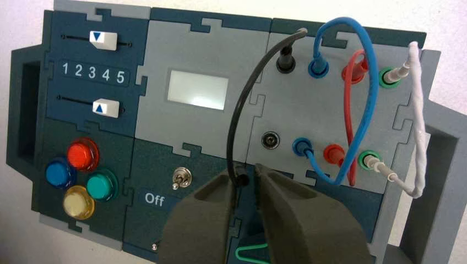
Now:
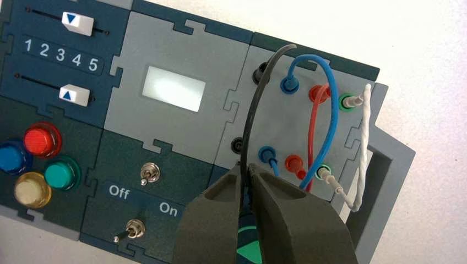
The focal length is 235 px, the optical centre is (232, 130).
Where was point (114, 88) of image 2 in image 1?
[141, 96]
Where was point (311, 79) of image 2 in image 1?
[343, 58]
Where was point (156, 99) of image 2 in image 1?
[181, 102]
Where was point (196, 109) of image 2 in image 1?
[222, 107]
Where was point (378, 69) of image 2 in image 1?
[424, 33]
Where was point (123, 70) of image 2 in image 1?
[147, 78]
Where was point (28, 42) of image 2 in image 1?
[65, 65]
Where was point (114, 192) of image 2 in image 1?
[150, 200]
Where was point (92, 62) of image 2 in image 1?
[119, 75]
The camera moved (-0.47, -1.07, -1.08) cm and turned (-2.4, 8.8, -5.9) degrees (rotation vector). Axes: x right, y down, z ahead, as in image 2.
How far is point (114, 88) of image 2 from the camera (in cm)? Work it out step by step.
Same point in image 1: (141, 96)
Lens distortion: small
With the camera's turn undone = (141, 96) rotated by (2.4, -8.8, 5.9) degrees = (101, 71)
Parallax in y = 71 - 88 = -17 px
Pixels from centre = 71 - 130 = -59 px
Depth = (focal length * move down - pixels from centre * move ahead) / parallax = (235 * (-1.07) - (-59) * (-1.08)) / (-17) = (-251.45 - 63.72) / (-17) = -315.17 / (-17) = 18.5 cm
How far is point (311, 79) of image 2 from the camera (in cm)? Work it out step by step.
Same point in image 1: (343, 58)
Lens distortion: small
With the camera's turn undone = (343, 58) rotated by (2.4, -8.8, 5.9) degrees = (309, 61)
Parallax in y = 61 - 79 = -18 px
Pixels from centre = 61 - 130 = -69 px
Depth = (focal length * move down - pixels from centre * move ahead) / parallax = (235 * (-1.07) - (-69) * (-1.08)) / (-18) = (-251.45 - 74.52) / (-18) = -325.97 / (-18) = 18.1 cm
